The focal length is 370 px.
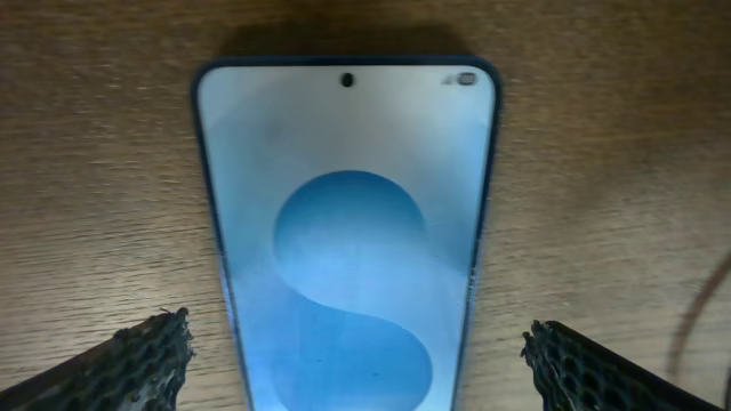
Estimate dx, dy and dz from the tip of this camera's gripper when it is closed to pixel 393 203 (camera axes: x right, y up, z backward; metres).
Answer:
(0.008, 0.034, -0.006)

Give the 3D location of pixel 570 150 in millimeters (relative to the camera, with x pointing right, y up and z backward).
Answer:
(59, 16, -107)

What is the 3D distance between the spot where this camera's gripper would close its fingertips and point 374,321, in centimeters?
2.3

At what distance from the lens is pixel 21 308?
0.12 metres

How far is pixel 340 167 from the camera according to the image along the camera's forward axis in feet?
0.32

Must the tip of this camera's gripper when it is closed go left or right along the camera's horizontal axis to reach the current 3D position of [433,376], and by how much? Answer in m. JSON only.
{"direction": "right", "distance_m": 0.024}

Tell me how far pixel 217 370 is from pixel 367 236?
80 mm

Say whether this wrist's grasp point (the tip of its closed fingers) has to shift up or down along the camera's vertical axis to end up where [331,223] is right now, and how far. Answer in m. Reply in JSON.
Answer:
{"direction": "up", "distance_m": 0.029}

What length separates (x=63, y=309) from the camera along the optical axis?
0.12 meters

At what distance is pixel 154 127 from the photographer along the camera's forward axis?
0.323 feet

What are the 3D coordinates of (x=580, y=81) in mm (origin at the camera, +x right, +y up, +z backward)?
(58, 34, -100)

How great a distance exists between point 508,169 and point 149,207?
0.347 ft

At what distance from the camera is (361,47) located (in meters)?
0.09

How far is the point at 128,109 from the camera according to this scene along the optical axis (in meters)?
0.10

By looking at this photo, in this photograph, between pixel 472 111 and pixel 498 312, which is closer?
pixel 472 111

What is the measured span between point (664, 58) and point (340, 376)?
0.14 metres

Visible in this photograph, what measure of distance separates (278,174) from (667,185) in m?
0.12

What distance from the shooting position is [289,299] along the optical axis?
0.371 ft

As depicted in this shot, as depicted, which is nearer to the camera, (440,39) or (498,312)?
(440,39)

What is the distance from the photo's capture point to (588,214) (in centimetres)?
11.6

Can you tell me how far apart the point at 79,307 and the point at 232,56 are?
0.318 ft

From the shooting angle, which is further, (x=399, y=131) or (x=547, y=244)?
(x=547, y=244)

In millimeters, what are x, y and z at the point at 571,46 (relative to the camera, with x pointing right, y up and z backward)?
(53, 42, -96)

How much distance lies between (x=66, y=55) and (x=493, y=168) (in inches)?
4.54

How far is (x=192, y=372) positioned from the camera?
0.13 metres
